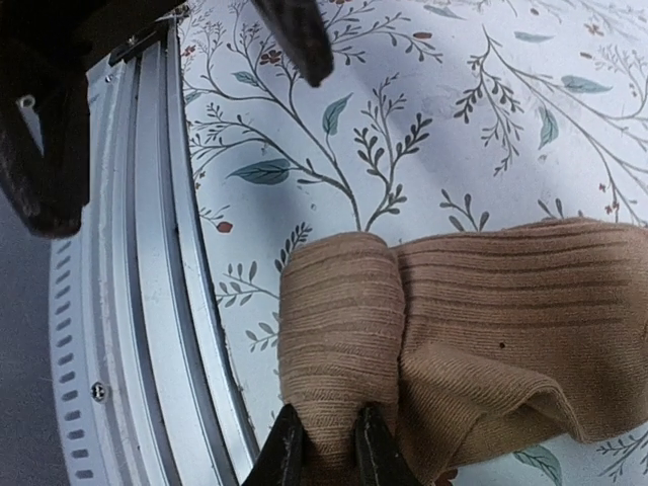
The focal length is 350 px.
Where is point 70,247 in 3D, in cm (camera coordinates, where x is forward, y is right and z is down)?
(18.6, -16.9, 0.4)

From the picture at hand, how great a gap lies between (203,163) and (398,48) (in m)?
0.128

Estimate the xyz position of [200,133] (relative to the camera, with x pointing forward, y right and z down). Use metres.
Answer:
(0.188, -0.074, -0.064)

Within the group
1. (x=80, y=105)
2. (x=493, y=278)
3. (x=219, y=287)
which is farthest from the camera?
(x=219, y=287)

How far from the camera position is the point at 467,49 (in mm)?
161

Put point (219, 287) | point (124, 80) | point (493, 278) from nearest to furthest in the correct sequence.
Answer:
1. point (493, 278)
2. point (219, 287)
3. point (124, 80)

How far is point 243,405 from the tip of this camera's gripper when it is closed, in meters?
0.047

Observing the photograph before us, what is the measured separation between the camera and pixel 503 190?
0.127 metres

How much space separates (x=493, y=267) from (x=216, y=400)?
118mm

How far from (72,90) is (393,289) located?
0.119m

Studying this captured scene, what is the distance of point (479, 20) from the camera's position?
6.63 inches

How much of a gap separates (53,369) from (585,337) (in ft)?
0.865

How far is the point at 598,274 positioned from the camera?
92mm

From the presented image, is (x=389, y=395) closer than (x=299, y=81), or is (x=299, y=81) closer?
(x=389, y=395)

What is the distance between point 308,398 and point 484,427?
56 mm

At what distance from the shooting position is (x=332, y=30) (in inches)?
7.70

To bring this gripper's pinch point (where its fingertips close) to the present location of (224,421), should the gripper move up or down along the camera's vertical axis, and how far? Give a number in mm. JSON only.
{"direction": "down", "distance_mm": 20}

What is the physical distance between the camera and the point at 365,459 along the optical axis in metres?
0.064

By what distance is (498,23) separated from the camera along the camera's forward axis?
0.164 metres

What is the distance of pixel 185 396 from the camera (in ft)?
0.426

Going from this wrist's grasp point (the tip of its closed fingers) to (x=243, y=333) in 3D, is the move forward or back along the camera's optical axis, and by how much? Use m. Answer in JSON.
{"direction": "forward", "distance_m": 0.041}

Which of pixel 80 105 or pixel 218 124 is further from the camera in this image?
pixel 218 124

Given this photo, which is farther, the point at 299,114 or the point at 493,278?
the point at 299,114

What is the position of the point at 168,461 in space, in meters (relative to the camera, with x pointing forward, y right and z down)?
(0.120, -0.070, 0.097)

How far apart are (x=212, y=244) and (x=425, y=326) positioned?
102 mm

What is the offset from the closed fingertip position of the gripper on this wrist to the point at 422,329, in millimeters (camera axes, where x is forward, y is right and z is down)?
(10, 29, -25)

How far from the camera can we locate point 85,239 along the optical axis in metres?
0.183
